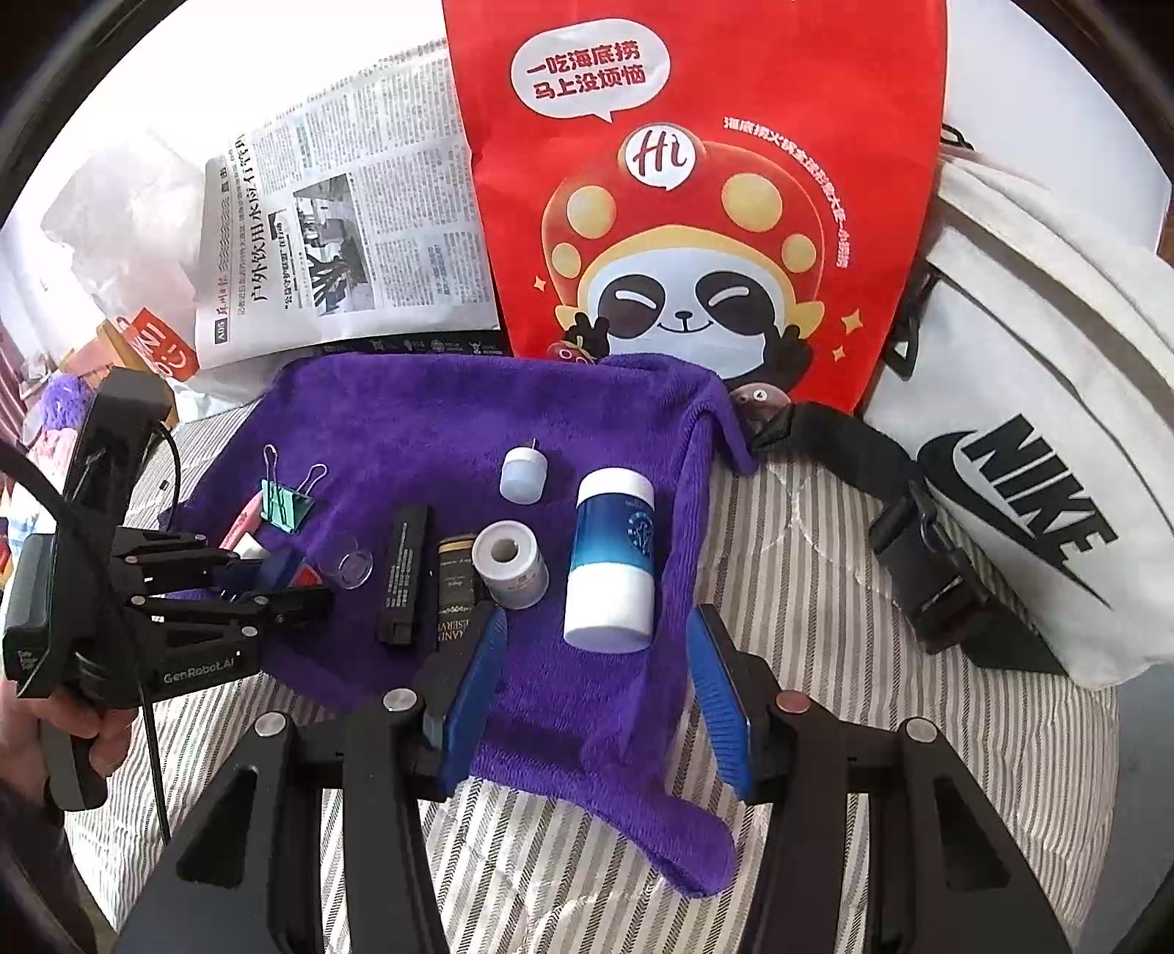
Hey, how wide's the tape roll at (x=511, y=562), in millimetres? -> About 27 millimetres across.
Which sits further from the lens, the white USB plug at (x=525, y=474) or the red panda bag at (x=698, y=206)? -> the white USB plug
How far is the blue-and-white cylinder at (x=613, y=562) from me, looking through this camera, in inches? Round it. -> Approximately 7 inches.
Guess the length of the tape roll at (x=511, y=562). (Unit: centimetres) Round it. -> It measures roughly 4 centimetres.
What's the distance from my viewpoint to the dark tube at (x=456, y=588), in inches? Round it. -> The camera is 8 inches from the dark tube at (x=456, y=588).
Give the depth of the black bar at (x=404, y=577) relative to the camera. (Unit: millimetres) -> It's about 203 millimetres away.
